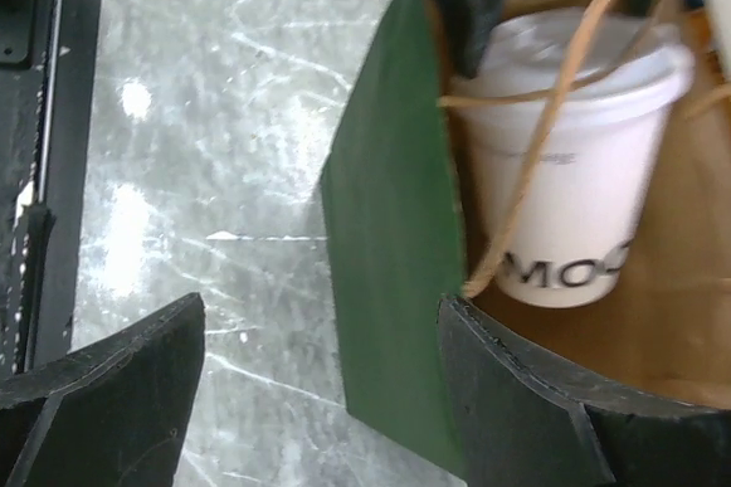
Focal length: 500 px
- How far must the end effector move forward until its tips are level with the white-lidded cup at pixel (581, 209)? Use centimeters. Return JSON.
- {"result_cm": 6.1}
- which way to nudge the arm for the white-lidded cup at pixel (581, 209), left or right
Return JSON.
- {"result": "right"}
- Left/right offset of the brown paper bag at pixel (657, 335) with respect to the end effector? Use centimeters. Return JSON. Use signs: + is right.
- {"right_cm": 15.7}
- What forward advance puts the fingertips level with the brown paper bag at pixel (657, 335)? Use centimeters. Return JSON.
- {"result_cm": 3.7}
